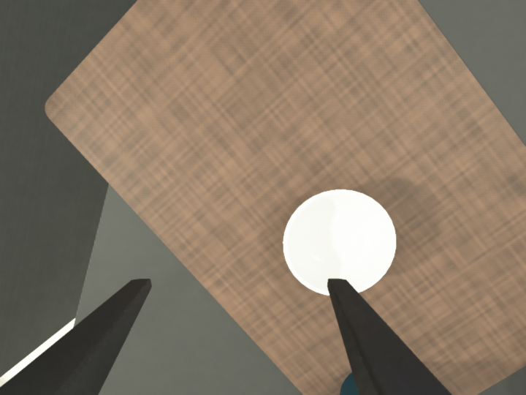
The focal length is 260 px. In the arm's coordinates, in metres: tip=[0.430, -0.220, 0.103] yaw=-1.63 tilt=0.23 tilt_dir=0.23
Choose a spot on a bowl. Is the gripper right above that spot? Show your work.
Bowl: pixel (339, 241)
Going straight down, the gripper lands at: (259, 219)
Offset right in the picture ~ 0.067 m
Offset up in the picture ~ -0.016 m
Picture right, in the arm's axes = (cos(yaw), sin(yaw)) = (cos(-1.63), sin(-1.63)) = (-0.059, -0.998)
Picture up, in the arm's axes = (-sin(yaw), cos(yaw)) = (0.998, -0.059)
Move = offset right * picture right + offset up * picture up = 0.067 * (-0.059, -0.998) + (-0.016) * (0.998, -0.059) = (-0.020, -0.066) m
Goal = tip + move = (0.430, -0.220) + (-0.020, -0.066) = (0.410, -0.286) m
Length of the move = sqrt((-0.020)**2 + (-0.066)**2) = 0.069 m
Lined up (within 0.02 m)? 0.069 >= 0.02, so no
